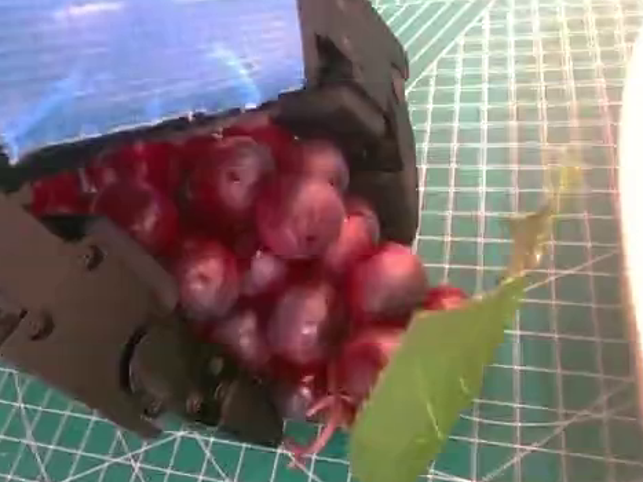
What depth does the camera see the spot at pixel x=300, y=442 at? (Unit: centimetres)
13.6 centimeters

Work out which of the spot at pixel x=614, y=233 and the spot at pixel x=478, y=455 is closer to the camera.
the spot at pixel x=478, y=455

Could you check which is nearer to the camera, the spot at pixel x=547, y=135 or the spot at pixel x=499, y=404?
the spot at pixel x=499, y=404

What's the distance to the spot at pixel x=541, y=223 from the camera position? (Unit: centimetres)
15.7 centimeters

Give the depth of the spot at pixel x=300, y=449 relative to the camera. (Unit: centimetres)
13.3 centimeters

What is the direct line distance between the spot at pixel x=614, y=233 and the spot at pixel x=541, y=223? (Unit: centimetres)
2.0 centimeters

